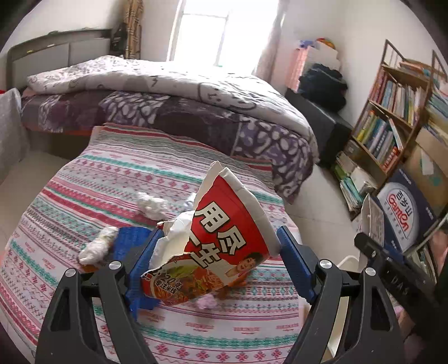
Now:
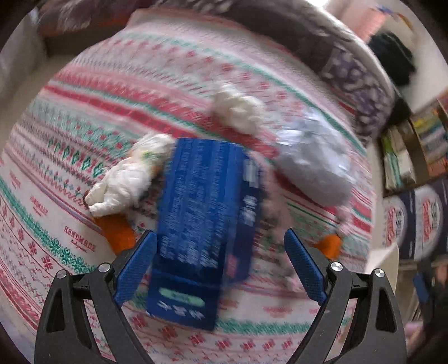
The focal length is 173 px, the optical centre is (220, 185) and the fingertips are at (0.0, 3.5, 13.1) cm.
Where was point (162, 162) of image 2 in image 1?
[112, 240]
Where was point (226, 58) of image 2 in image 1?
[149, 170]
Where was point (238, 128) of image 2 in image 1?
[151, 218]
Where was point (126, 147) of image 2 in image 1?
[96, 234]
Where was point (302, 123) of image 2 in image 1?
[184, 206]
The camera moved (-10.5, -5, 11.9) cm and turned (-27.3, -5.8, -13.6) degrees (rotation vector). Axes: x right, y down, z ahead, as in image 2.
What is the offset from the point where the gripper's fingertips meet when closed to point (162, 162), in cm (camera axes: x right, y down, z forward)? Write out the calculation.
Same point in image 1: (112, 240)
Lens distortion: too large to triangulate
Estimated depth ≈ 13.6 cm
Right of the camera ≈ -4.8 cm
Down from the camera ≈ -1.9 cm
Offset = (right, down, depth) − fingertips = (-4.8, -1.9, 13.6) − (0.0, 3.5, 13.1) = (-4.8, -5.4, 0.5) cm
Is that point where the fingertips would close? no
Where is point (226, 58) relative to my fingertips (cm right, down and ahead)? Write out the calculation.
Same point in image 1: (149, 170)
Lens distortion: too large to triangulate
Estimated depth ≈ 20.8 cm
Right of the camera ≈ 0.9 cm
Down from the camera ≈ -19.1 cm
Offset = (right, down, depth) − fingertips = (0.9, -19.1, 20.8) − (0.0, 3.5, 13.1) = (0.9, -22.6, 7.7) cm
Is that point where the fingertips would close? no
